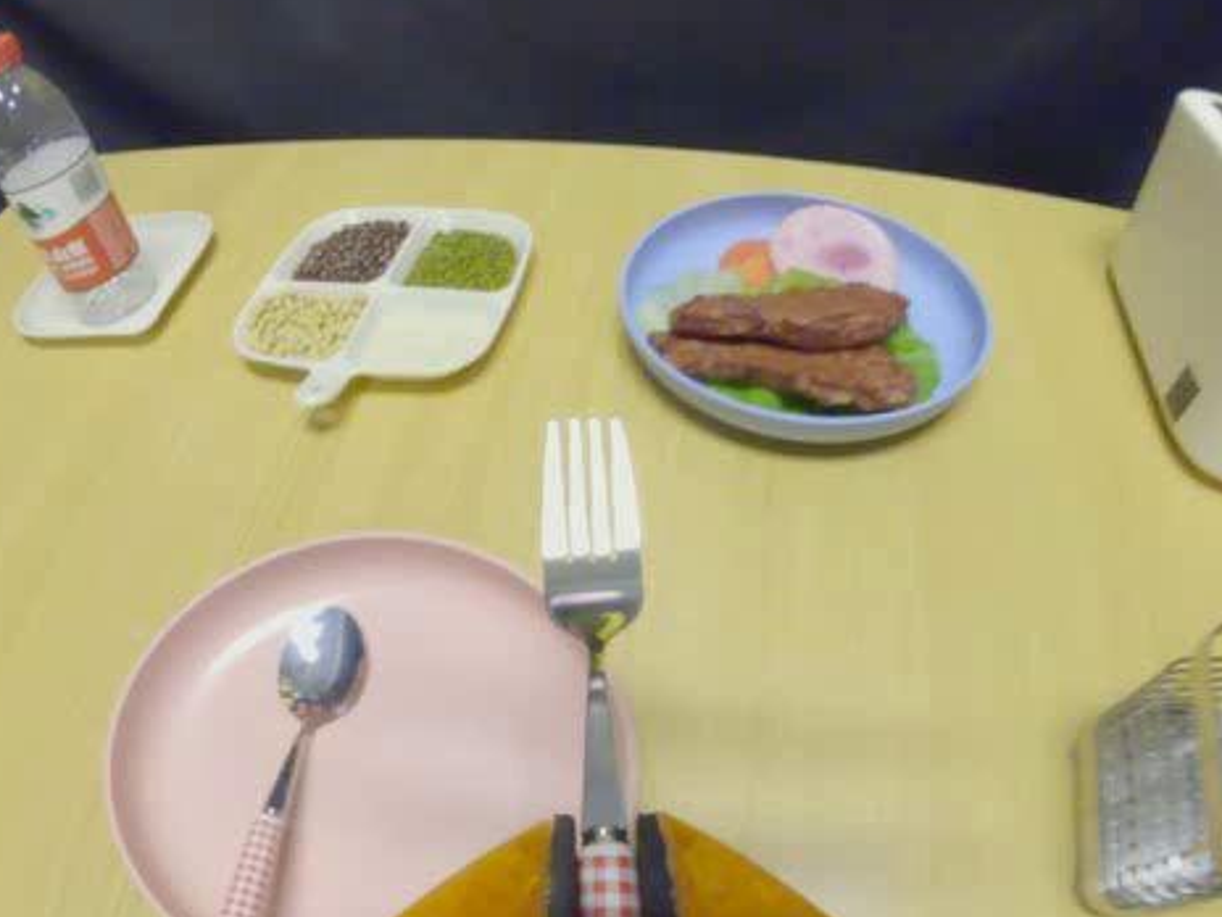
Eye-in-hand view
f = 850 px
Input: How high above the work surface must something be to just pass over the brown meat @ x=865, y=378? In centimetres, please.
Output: It reaches 3.7cm.
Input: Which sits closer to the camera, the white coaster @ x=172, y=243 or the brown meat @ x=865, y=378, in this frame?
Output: The brown meat is closer to the camera.
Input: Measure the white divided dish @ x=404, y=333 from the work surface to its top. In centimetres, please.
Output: I'd say 1.9cm.
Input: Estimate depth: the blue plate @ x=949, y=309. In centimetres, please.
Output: Looks like 45.0cm.
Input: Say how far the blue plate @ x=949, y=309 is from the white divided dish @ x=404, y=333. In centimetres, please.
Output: Close to 30.4cm.
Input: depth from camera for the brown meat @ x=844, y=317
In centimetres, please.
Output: Its depth is about 40.9cm.
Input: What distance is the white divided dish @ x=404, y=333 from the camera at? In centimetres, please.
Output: About 44.4cm from the camera.
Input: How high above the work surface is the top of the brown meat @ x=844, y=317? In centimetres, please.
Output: It reaches 4.3cm.
